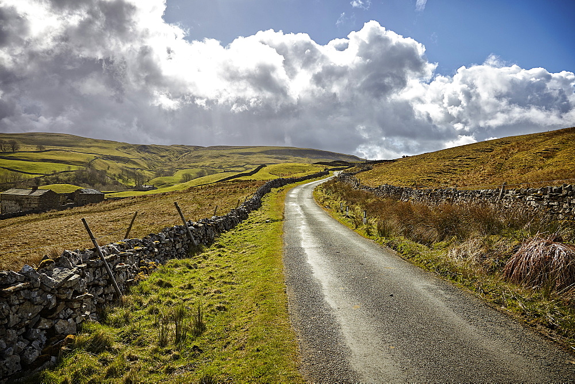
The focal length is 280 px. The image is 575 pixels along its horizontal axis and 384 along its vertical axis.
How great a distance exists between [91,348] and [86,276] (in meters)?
2.06

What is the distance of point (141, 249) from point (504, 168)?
4798cm

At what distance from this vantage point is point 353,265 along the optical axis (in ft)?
37.9

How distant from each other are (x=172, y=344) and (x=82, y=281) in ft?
9.96

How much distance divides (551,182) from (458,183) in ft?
63.2

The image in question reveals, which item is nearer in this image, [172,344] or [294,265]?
[172,344]

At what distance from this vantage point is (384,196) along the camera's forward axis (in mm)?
28297

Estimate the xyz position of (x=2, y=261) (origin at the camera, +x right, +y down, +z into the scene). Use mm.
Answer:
(-12919, 3162, 12469)

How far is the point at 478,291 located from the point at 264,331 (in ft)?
21.8

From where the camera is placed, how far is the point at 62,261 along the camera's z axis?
7.38 metres

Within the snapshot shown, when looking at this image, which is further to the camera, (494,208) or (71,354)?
(494,208)

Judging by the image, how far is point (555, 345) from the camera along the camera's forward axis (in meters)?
5.77

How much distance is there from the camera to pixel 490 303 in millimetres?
7793

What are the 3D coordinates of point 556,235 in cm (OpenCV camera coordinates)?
(891, 144, 911)

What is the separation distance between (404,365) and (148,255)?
10142 millimetres

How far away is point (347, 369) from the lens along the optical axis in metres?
5.34

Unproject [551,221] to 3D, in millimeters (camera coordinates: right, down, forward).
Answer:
(10443, 1148, 10891)

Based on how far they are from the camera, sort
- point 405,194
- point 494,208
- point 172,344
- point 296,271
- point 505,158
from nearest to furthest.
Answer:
point 172,344 < point 296,271 < point 494,208 < point 405,194 < point 505,158

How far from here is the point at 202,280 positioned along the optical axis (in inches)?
431

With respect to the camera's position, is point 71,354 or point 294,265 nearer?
point 71,354

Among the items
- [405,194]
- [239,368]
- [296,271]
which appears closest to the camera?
[239,368]

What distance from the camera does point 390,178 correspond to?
51500mm

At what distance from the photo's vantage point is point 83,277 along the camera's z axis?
755 centimetres
